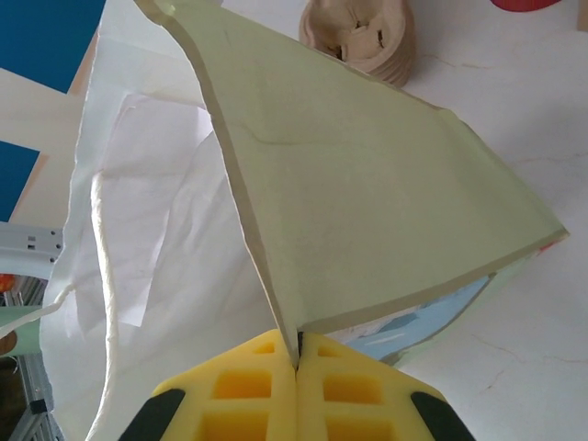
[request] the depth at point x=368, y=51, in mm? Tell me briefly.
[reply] The z-distance from the camera to point x=368, y=51 is 370 millimeters.
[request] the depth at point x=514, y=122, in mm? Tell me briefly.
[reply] The z-distance from the camera to point x=514, y=122 is 328 millimeters.
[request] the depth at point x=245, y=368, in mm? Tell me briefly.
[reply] The z-distance from the camera to point x=245, y=368 is 71 millimeters.
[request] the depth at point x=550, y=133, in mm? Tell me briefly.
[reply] The z-distance from the camera to point x=550, y=133 is 310 millimeters.
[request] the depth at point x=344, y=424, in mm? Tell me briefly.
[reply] The z-distance from the camera to point x=344, y=424 is 58 millimeters.
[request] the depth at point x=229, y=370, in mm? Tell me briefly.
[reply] The z-distance from the camera to point x=229, y=370 is 71 millimeters.
